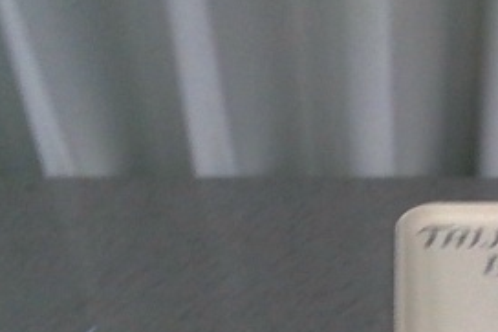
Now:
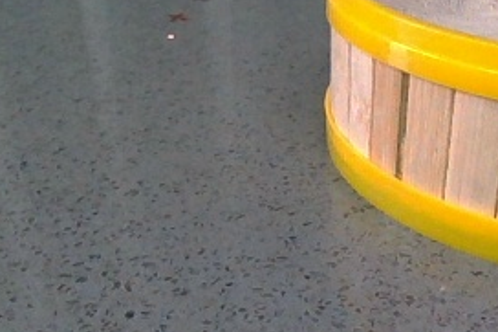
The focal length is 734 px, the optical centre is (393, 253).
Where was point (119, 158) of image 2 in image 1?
out of view
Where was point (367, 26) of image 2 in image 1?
out of view
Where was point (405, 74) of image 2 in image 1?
out of view
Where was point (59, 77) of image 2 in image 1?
out of view
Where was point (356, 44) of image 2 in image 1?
out of view
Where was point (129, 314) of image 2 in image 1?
out of view
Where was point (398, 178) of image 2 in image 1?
out of view
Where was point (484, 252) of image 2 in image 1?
out of view
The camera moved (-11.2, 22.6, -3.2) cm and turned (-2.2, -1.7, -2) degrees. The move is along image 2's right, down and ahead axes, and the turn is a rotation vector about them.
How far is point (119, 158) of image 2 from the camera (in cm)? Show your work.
In image 1: out of view, so can't triangulate
Estimated depth ~ 28.1 cm
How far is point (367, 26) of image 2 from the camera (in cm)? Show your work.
In image 1: out of view, so can't triangulate
Estimated depth ~ 22.6 cm
